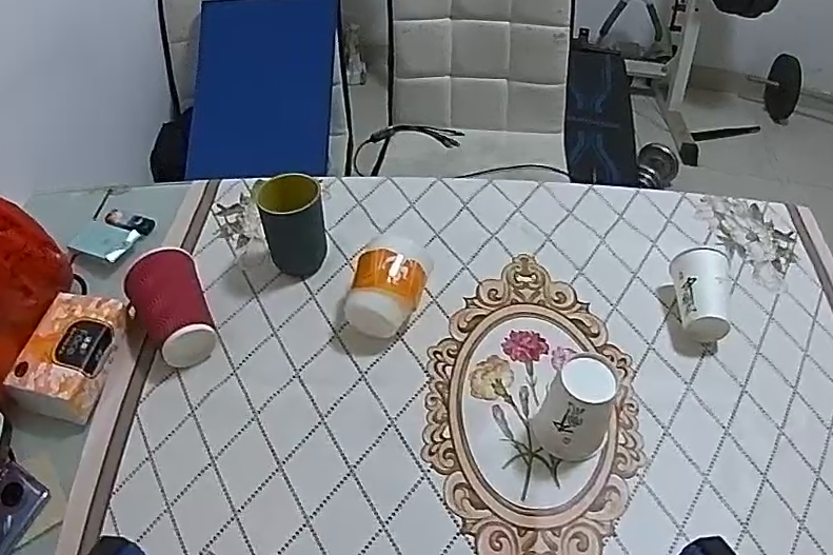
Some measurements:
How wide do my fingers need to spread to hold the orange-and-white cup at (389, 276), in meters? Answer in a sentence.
The true width of the orange-and-white cup at (389, 276) is 0.073 m.
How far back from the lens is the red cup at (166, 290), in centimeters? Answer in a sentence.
Measured from the camera, the red cup at (166, 290) is 64.2 cm away.
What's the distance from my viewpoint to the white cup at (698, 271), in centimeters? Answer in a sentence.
The range from the camera to the white cup at (698, 271) is 65.7 cm.
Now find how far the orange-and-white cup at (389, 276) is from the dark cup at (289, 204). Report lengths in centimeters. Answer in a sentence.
The segment joining the dark cup at (289, 204) and the orange-and-white cup at (389, 276) has a length of 15.6 cm.
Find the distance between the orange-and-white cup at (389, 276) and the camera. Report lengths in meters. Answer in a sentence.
The estimated depth of the orange-and-white cup at (389, 276) from the camera is 0.648 m.
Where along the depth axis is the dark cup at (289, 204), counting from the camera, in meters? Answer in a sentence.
Relative to the camera, the dark cup at (289, 204) sits at a depth of 0.704 m.
